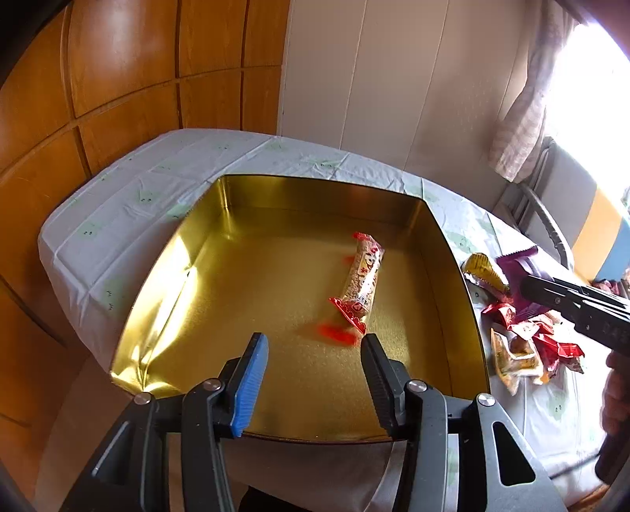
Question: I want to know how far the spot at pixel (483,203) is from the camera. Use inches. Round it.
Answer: 44in

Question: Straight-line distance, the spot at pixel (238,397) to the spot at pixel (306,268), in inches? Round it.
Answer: 8in

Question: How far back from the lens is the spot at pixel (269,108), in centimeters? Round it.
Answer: 112cm

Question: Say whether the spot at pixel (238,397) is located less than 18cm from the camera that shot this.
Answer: yes

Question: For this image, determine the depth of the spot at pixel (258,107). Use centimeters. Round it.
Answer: 102cm

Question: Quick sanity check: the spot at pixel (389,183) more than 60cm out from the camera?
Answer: no

